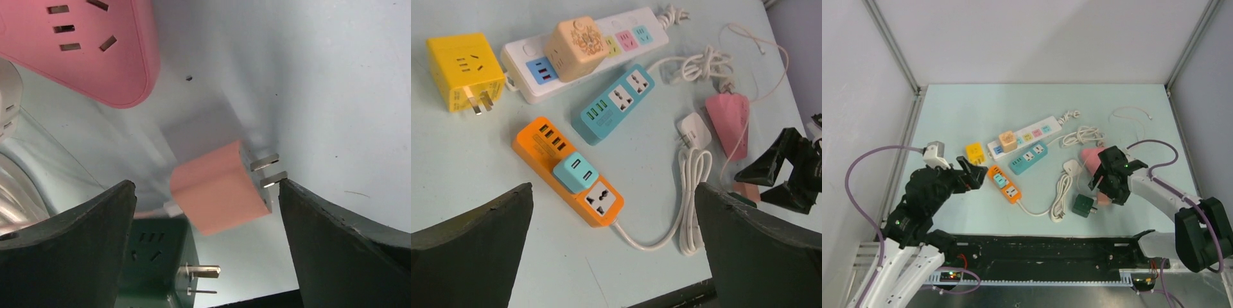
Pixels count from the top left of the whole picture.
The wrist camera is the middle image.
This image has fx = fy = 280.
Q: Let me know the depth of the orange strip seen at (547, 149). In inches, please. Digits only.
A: 13.1
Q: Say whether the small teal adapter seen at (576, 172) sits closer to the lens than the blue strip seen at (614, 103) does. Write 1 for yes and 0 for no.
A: 1
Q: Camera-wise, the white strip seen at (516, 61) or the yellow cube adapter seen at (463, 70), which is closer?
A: yellow cube adapter
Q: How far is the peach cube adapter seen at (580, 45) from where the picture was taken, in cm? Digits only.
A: 32.9
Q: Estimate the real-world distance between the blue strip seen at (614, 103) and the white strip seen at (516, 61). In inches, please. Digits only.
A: 5.6
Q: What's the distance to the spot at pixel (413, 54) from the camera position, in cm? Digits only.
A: 31.5
